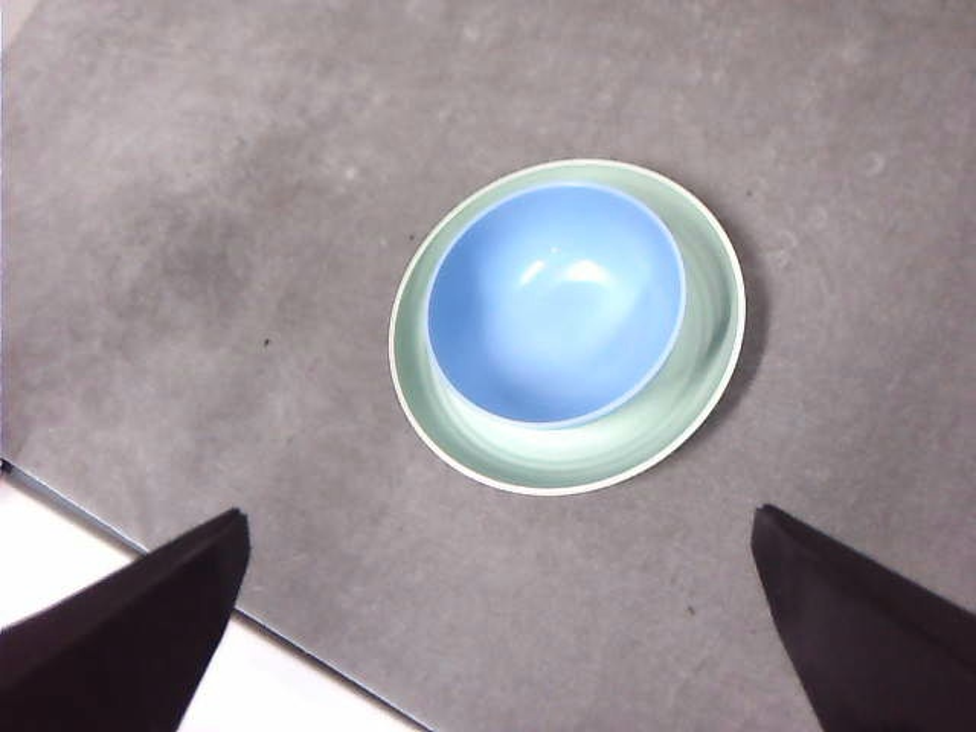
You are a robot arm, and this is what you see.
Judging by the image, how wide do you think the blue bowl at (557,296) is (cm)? 13.5 cm
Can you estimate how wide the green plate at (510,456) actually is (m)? 0.199 m
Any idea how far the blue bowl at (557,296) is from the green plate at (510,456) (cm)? 10.0 cm
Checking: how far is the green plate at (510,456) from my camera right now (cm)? 38.3 cm
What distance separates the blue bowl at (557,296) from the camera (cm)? 41.0 cm
